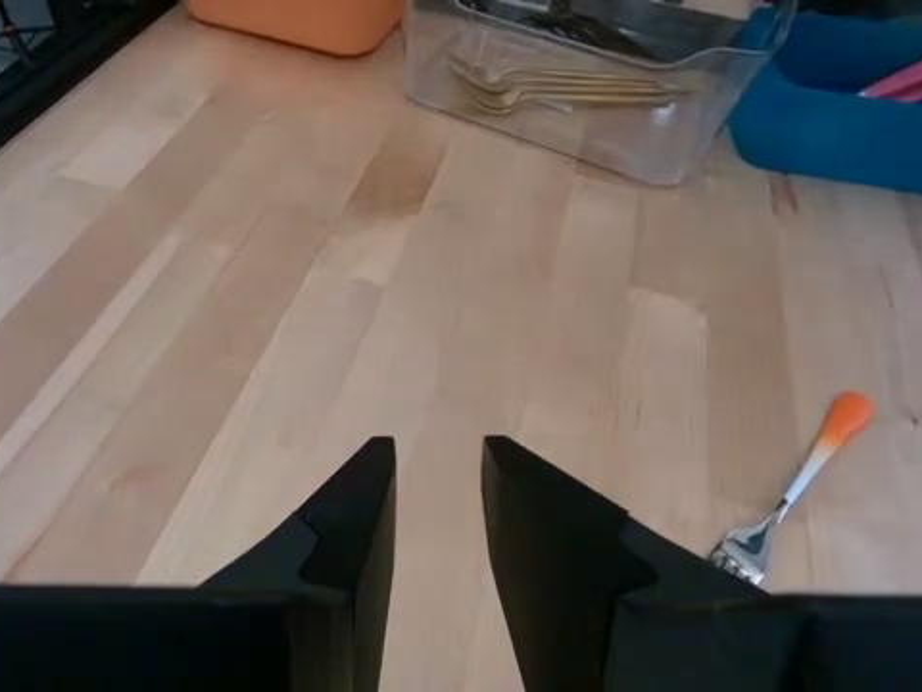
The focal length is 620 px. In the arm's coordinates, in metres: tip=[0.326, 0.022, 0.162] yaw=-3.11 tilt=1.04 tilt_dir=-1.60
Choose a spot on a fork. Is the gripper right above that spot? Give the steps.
Fork: at (742, 554)
Going straight down, the gripper lands at: (367, 681)
Offset right in the image ≈ 0.169 m
Offset up in the image ≈ 0.052 m
Image right, in the arm's axes = (cos(yaw), sin(yaw)) = (cos(-3.11), sin(-3.11)) = (-1.000, -0.032)
Image up, in the arm's axes = (-sin(yaw), cos(yaw)) = (0.032, -1.000)
Move = offset right * image right + offset up * image up = 0.169 * (-1.000, -0.032) + 0.052 * (0.032, -1.000) = (-0.167, -0.057) m
Goal = tip + move = (0.326, 0.022) + (-0.167, -0.057) = (0.159, -0.035) m
Distance to move = sqrt((-0.167)^2 + (-0.057)^2) = 0.176 m
Lined up (within 0.02 m)? 0.176 >= 0.02, so no
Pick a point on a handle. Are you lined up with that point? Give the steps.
Handle: at (848, 416)
Going straight down, the gripper lands at: (367, 681)
Offset right in the image ≈ 0.255 m
Offset up in the image ≈ 0.127 m
Image right, in the arm's axes = (cos(yaw), sin(yaw)) = (cos(-3.11), sin(-3.11)) = (-1.000, -0.032)
Image up, in the arm's axes = (-sin(yaw), cos(yaw)) = (0.032, -1.000)
Move = offset right * image right + offset up * image up = 0.255 * (-1.000, -0.032) + 0.127 * (0.032, -1.000) = (-0.251, -0.135) m
Goal = tip + move = (0.326, 0.022) + (-0.251, -0.135) = (0.075, -0.113) m
Distance to move = sqrt((-0.251)^2 + (-0.135)^2) = 0.285 m
Lined up (within 0.02 m)? 0.285 >= 0.02, so no
